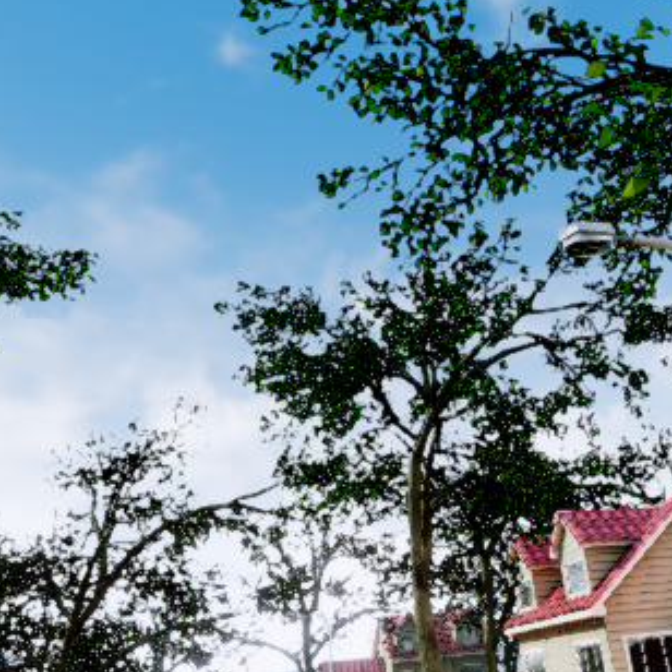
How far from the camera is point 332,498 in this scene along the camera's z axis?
44.8 meters

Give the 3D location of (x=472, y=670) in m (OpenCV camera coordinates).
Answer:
(11.90, 26.71, 60.94)

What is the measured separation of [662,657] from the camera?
22.4 meters

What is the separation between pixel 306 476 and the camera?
24.4 metres

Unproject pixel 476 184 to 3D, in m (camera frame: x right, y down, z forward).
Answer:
(2.10, -2.26, 9.78)

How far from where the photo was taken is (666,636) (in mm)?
22697

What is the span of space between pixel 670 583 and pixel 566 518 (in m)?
3.87

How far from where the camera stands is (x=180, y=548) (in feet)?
92.4

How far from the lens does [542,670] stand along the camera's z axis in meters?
27.6

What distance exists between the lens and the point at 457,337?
101 feet

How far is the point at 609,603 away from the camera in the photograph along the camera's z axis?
900 inches

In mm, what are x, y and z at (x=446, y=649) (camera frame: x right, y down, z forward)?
(9812, 25044, 61297)

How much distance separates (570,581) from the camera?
82.4ft
